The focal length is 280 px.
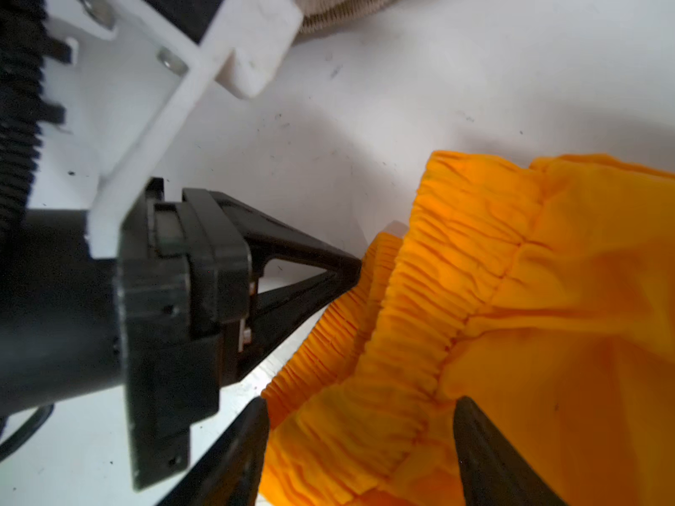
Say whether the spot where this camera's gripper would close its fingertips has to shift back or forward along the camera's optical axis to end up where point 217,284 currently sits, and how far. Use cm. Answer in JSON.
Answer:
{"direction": "back", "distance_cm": 1.9}

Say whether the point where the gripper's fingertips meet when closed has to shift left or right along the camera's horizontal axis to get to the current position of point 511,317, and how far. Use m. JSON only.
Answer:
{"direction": "right", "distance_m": 0.078}

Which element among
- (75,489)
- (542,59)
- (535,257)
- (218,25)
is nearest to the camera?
(218,25)

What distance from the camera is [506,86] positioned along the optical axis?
0.159m

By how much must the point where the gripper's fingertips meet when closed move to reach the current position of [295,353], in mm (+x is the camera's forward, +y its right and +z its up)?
(70, -31, -4)

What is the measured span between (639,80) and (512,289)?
0.466 ft

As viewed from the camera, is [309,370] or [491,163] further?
[309,370]

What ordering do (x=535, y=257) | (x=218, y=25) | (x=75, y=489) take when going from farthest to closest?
(x=75, y=489), (x=535, y=257), (x=218, y=25)

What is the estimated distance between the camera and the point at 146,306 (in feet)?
0.222

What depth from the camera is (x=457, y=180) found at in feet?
0.430

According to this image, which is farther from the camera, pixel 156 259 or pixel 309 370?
pixel 309 370

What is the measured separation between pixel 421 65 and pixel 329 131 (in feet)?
0.222

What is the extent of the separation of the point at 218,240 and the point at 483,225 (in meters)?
0.111

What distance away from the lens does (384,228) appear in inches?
6.51

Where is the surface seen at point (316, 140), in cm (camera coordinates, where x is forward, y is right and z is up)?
(17.7, -1.2, 6.5)

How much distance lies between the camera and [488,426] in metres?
0.075

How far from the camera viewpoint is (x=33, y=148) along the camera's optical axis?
66mm

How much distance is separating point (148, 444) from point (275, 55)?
3.98 inches

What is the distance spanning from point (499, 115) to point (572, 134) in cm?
4.2

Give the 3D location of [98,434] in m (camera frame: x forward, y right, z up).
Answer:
(0.190, -0.145, -0.104)

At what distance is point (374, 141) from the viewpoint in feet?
0.557

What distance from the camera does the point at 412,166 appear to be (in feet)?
0.540

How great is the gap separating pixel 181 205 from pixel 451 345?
130mm

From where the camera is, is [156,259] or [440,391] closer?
[156,259]

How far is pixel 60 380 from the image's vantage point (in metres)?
0.085

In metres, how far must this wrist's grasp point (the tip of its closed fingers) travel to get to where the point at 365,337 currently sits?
0.061

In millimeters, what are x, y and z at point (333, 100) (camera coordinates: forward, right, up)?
(177, -2, 89)
